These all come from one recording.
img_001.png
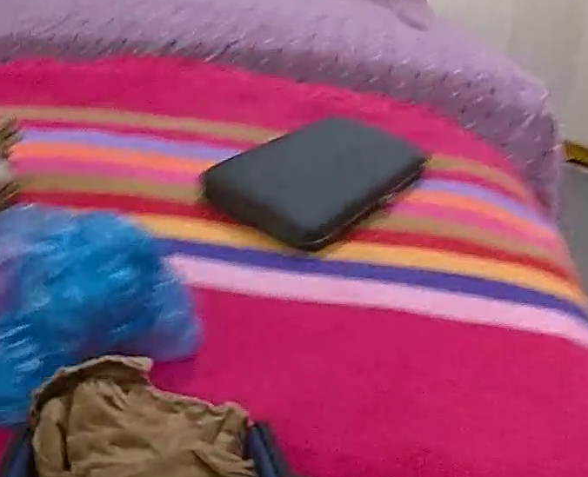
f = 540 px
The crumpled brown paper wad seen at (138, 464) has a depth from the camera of 3.6 inches.
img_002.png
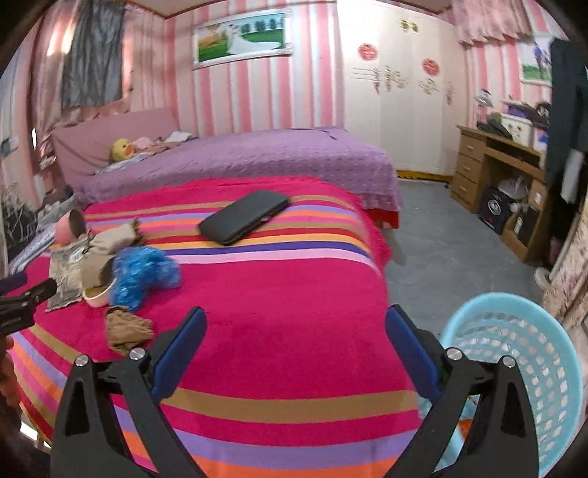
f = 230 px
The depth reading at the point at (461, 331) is 7.9 inches.
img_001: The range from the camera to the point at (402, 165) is 13.3 inches.
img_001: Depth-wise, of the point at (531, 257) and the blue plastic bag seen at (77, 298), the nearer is the blue plastic bag seen at (77, 298).
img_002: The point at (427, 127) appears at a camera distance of 78.5 inches.
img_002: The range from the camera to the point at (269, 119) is 103.6 inches.
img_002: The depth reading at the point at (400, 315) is 3.8 inches.
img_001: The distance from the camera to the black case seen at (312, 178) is 12.0 inches.
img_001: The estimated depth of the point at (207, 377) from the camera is 7.3 inches.
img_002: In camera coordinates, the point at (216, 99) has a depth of 97.0 inches.
